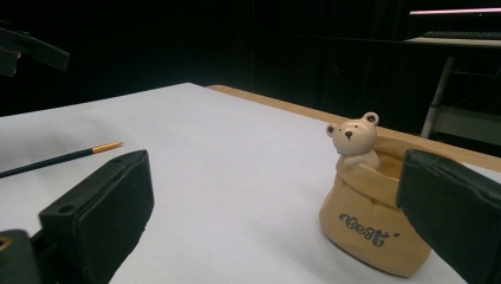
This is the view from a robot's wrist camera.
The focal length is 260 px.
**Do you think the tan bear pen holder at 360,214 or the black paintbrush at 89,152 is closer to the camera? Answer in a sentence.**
The tan bear pen holder is closer to the camera.

